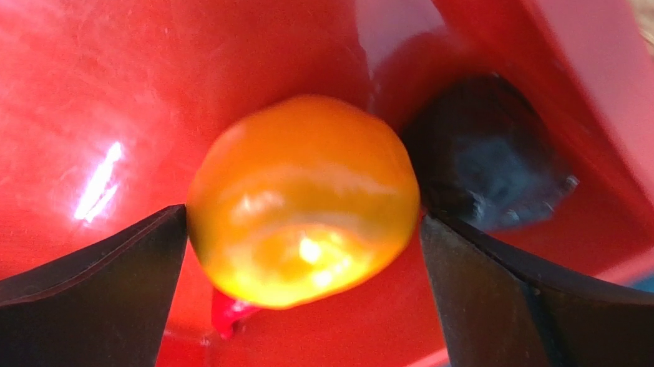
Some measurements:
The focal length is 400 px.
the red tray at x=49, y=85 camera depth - 137mm.
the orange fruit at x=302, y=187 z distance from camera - 120mm.
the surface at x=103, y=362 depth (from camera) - 88mm.
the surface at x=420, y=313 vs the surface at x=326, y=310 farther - The surface at x=326, y=310.
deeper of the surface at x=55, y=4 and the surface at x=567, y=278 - The surface at x=55, y=4.
